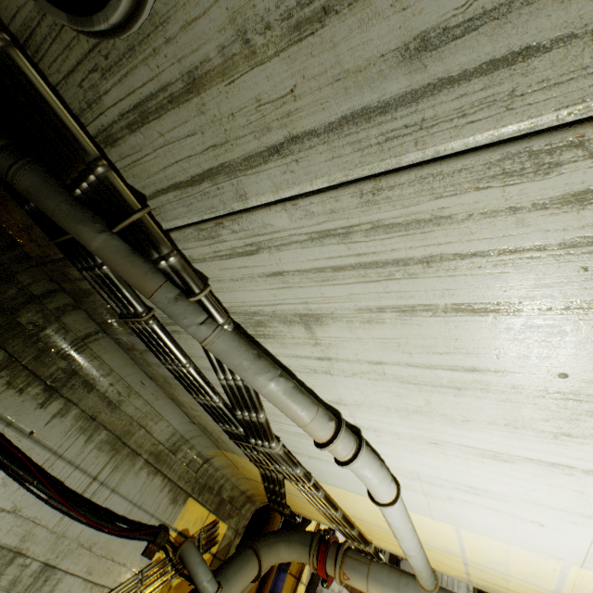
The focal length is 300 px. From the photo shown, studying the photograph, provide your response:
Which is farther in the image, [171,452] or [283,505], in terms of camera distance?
[283,505]

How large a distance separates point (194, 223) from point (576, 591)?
16.3 ft

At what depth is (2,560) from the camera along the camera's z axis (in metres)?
3.04

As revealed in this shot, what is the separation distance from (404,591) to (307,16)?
6798 mm

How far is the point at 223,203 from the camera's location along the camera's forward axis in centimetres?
158

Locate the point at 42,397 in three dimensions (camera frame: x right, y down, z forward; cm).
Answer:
(-289, 114, 336)

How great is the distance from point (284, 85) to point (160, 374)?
3.61 meters

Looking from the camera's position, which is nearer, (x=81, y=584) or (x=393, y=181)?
(x=393, y=181)

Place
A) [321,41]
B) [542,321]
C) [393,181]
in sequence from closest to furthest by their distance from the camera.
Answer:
[321,41], [393,181], [542,321]

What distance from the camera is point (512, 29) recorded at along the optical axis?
0.80 meters

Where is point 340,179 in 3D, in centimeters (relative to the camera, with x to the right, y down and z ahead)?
(19, -50, 125)

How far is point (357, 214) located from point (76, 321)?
145 inches

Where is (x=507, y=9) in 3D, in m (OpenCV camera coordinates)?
(0.56, -0.76, 0.79)

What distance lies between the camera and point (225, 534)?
219 inches

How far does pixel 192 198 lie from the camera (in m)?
1.65

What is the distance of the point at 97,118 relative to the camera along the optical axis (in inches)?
61.2

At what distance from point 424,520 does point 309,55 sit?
14.2ft

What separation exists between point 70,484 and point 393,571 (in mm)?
5024

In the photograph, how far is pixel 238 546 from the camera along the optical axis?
5.48m

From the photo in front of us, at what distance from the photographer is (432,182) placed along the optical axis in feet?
3.68

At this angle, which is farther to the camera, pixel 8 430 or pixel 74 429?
pixel 74 429

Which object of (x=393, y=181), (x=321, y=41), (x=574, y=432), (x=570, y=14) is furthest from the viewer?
(x=574, y=432)

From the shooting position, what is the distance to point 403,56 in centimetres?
93
